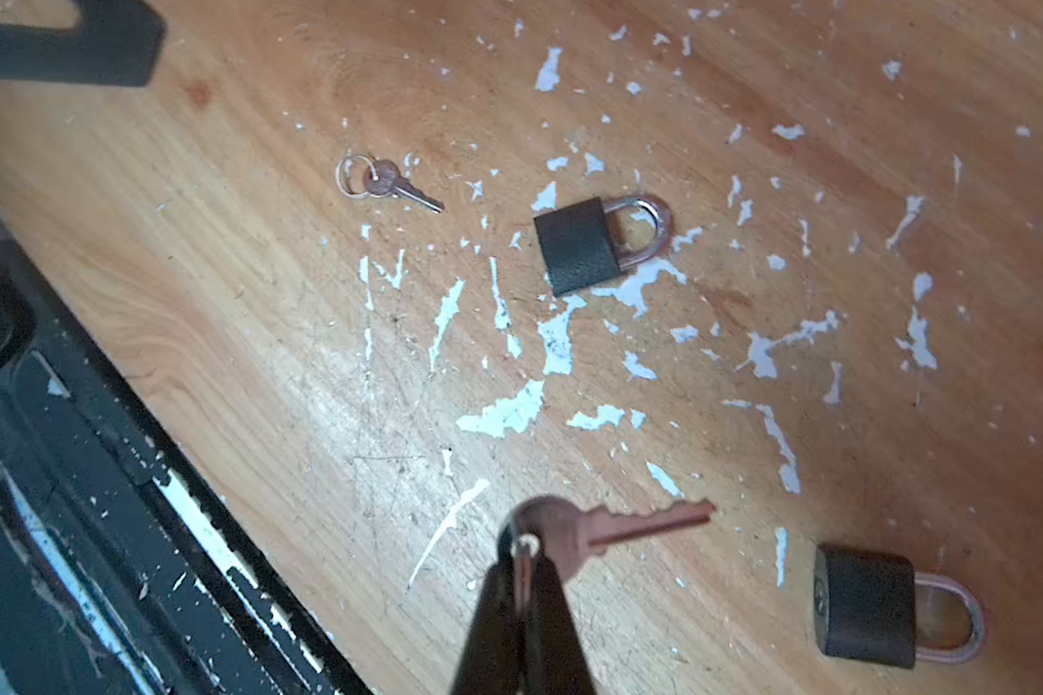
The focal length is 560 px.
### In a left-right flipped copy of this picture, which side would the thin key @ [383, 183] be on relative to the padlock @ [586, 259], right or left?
right

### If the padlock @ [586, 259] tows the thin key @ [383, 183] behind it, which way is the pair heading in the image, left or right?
right

